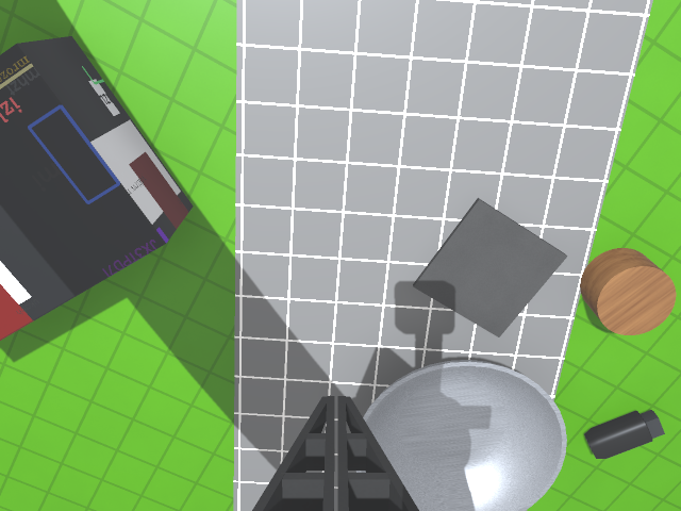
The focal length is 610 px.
Please compute the straight-line distance between the cylinder at column 627, row 292 and the box at column 71, row 182. Report lengths in centimeters. Return JSON. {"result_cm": 30.4}
Checking: how far is the bowl at column 469, row 437 from my camera right now? Report lengths in centimeters. Return JSON. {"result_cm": 42.1}
I'm checking: the box at column 71, row 182 further than 60 cm from the camera? Return JSON. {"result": false}
Of the plug at column 624, row 433 and the cylinder at column 627, row 292, which one is farther from the camera? Return JSON. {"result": "plug"}
